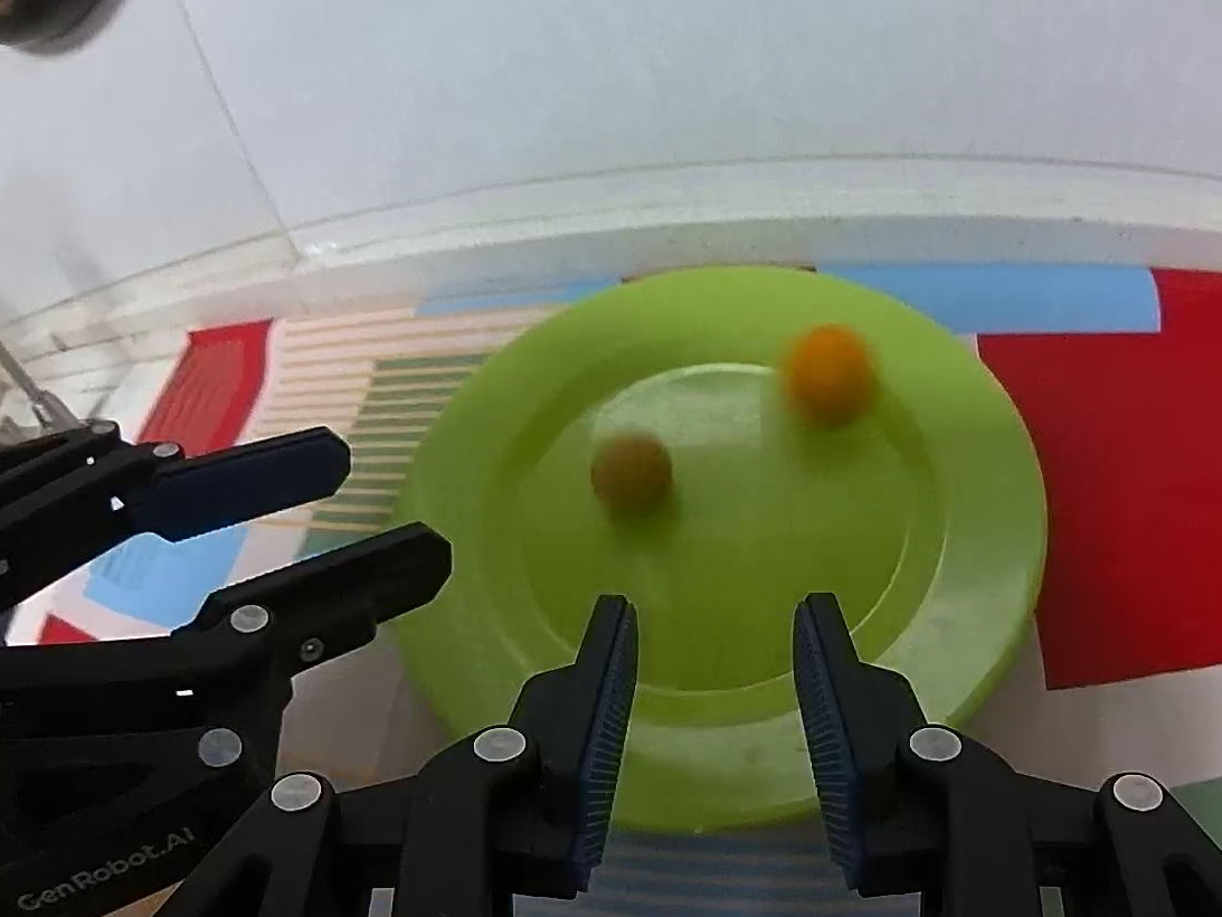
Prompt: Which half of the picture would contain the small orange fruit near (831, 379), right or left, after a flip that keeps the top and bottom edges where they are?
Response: left

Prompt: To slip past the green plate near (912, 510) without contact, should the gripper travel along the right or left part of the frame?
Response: left

